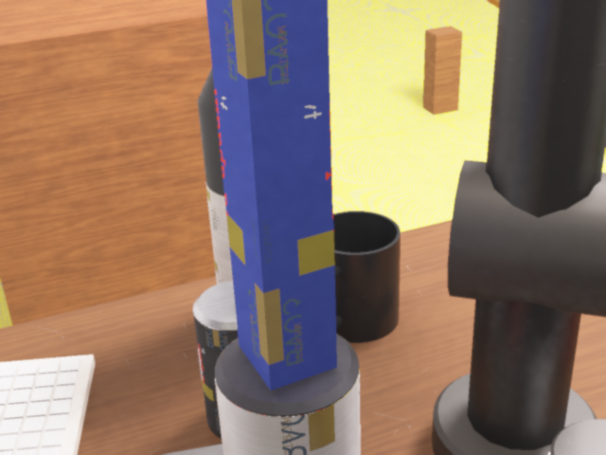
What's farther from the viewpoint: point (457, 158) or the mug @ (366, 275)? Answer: Point (457, 158).
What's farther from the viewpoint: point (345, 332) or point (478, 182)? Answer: Point (345, 332).
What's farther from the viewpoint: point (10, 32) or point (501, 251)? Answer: Point (10, 32).
